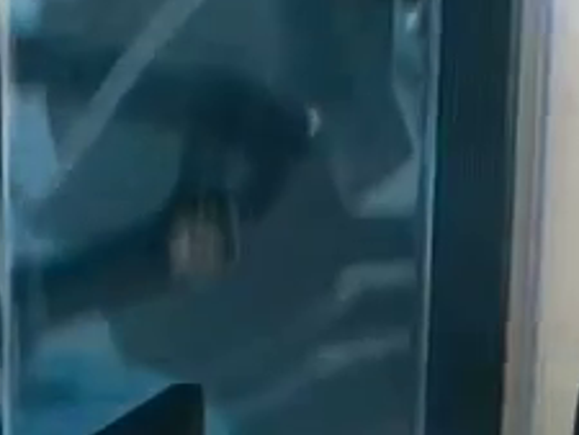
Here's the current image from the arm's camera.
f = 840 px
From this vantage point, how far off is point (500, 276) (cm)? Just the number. 13
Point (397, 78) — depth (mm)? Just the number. 142
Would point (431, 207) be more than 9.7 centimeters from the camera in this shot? yep
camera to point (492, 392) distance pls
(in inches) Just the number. 5
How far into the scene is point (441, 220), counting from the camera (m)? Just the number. 0.14
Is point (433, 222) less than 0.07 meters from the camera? nope
